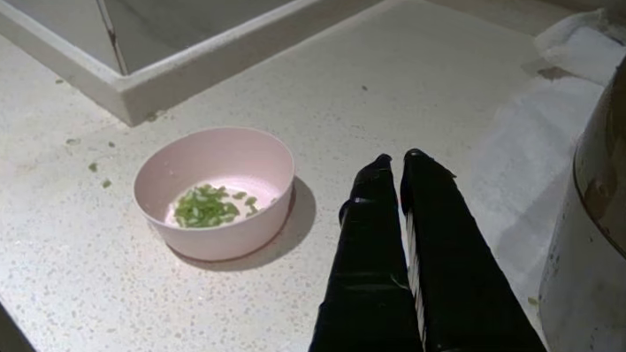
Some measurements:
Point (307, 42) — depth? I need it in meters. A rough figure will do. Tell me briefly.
That's 0.67 meters.
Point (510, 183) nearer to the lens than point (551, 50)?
Yes
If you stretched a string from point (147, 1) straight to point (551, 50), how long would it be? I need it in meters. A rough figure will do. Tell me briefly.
It's about 0.39 meters.
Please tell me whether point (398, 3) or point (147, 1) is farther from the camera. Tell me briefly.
It would be point (398, 3).
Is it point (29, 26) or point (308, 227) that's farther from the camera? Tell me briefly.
Looks like point (29, 26).
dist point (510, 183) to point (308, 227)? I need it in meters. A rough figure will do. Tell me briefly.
Around 0.17 meters, point to point.
